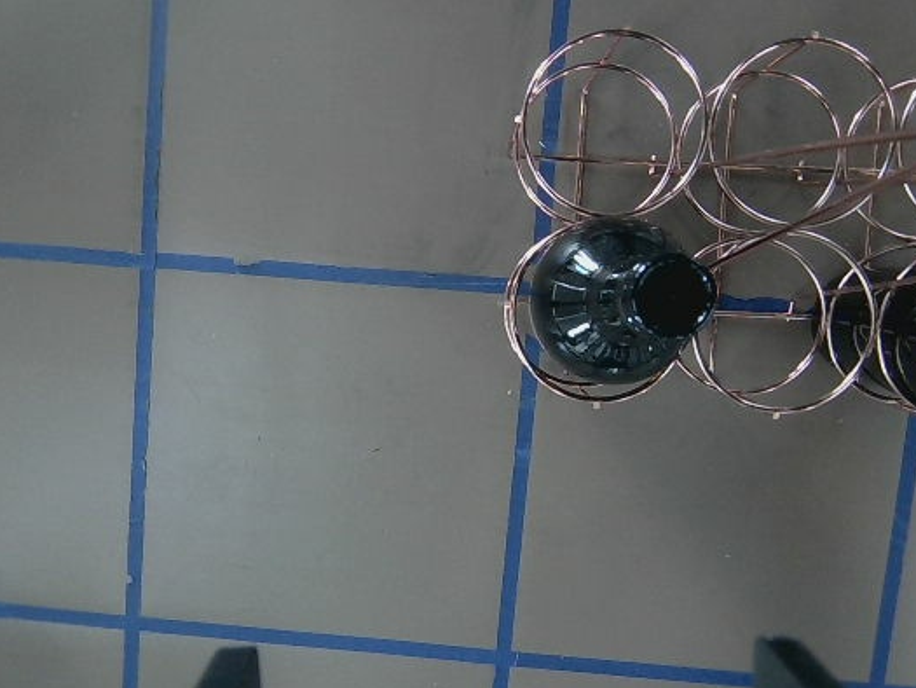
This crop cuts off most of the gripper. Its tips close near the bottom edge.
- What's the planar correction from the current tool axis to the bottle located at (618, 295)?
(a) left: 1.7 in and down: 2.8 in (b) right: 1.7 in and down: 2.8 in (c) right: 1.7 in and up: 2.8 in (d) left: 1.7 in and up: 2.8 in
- c
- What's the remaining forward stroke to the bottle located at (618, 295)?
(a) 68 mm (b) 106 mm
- b
